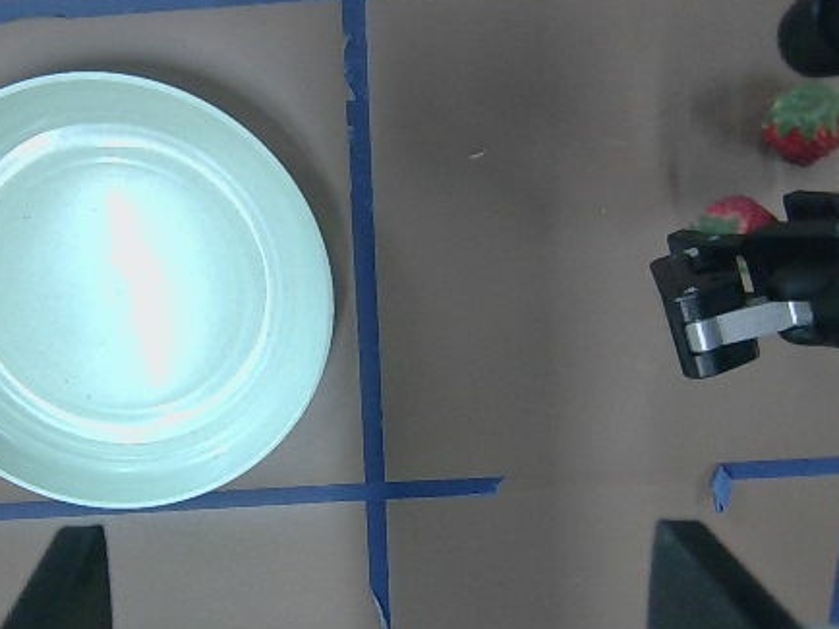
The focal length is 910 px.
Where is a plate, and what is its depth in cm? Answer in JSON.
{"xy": [107, 279], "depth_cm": 40.7}
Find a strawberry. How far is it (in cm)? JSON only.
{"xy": [807, 128], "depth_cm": 35.8}
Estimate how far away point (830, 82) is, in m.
0.378
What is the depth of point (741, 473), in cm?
44.2
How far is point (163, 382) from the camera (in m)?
0.422
